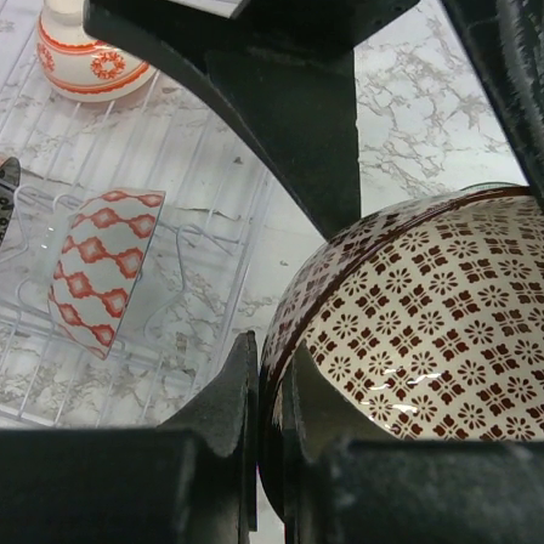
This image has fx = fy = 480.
Suppose the orange-and-white bowl at (x=91, y=58) gets bumped leftward in the photo. Does that move it toward the centre?
a. no
b. yes
Answer: a
Suppose the arm on whichever side of the frame is closer handles the orange-and-white bowl at (x=91, y=58). Is that the left-side arm?
a. yes
b. no
Answer: a
